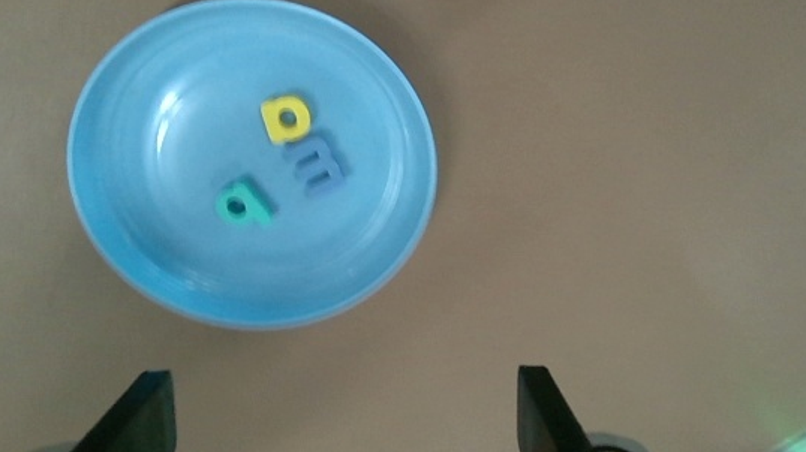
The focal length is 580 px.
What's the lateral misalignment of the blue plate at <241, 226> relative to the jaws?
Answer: left by 8 cm
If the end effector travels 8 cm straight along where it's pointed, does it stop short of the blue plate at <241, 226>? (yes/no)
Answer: yes
